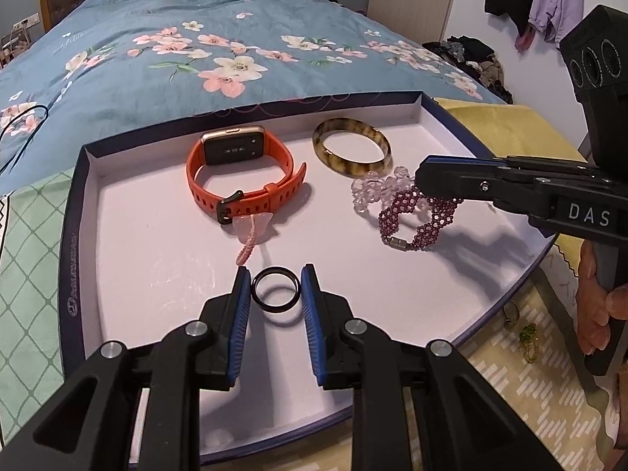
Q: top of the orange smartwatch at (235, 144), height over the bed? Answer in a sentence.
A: Its top is 23 millimeters up.
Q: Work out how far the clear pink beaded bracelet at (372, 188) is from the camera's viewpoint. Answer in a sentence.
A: I'd estimate 171 millimeters.
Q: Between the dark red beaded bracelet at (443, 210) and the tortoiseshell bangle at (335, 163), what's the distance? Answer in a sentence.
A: They're about 80 millimeters apart.
